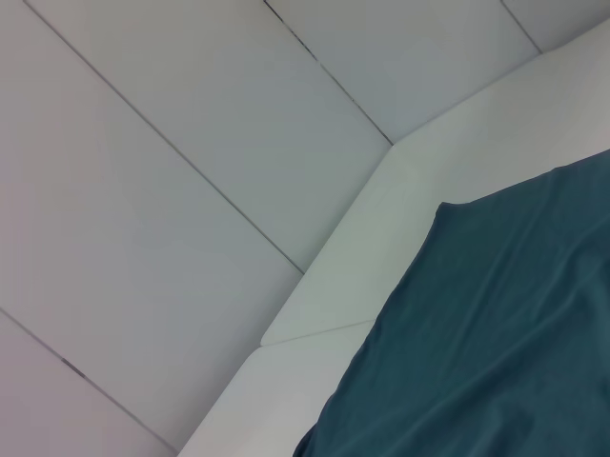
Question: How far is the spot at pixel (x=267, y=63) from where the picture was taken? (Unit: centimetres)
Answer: Estimated at 122.4 centimetres.

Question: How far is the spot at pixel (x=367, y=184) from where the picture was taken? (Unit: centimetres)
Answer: Estimated at 123.8 centimetres.

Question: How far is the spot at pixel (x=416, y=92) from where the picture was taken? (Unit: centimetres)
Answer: Estimated at 119.8 centimetres.

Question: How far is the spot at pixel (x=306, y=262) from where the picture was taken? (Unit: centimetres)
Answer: Estimated at 114.1 centimetres.

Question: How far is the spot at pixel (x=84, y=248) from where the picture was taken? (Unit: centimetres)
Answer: Estimated at 95.4 centimetres.

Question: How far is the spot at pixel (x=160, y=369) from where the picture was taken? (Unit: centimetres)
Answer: Estimated at 96.1 centimetres.

